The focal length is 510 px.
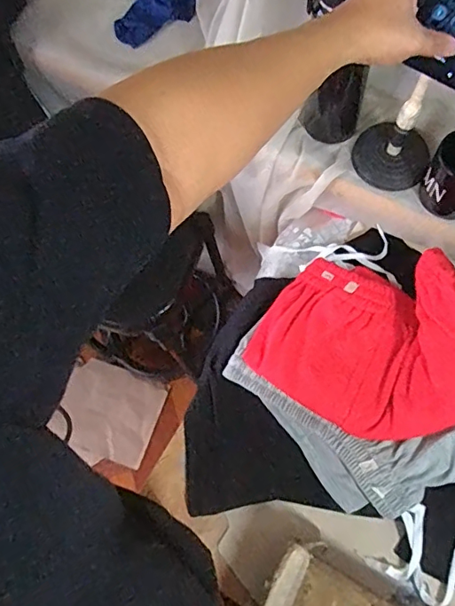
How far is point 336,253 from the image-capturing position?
0.782 m

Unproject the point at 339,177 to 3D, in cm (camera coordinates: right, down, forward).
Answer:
(16.3, -18.3, 71.2)

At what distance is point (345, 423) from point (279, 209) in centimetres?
37.6

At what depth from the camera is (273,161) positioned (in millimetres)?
750

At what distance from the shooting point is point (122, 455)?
1.329 metres

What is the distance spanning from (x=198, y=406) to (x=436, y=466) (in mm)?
320

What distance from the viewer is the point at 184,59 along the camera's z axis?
0.317m

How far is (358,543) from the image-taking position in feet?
2.150

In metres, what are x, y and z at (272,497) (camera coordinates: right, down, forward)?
(0.061, 0.249, 0.681)

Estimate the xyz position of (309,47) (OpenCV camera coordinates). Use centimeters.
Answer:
(6.2, -19.4, 36.5)

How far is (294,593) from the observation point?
582mm

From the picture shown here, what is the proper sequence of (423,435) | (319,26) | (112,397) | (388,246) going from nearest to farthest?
(319,26) < (423,435) < (388,246) < (112,397)

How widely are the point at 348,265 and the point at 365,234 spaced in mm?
73

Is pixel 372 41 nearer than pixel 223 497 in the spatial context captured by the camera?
Yes

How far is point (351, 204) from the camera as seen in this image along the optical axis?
74.8 centimetres

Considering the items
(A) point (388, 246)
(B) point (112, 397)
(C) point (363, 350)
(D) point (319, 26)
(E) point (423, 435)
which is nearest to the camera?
(D) point (319, 26)

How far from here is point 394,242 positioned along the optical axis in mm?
767

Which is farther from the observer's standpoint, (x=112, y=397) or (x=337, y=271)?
(x=112, y=397)

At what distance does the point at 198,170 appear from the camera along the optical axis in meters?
0.312

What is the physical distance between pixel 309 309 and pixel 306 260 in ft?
0.393

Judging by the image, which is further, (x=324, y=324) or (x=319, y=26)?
(x=324, y=324)

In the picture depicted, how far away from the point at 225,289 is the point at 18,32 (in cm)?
79.2

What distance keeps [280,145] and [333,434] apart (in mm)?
414
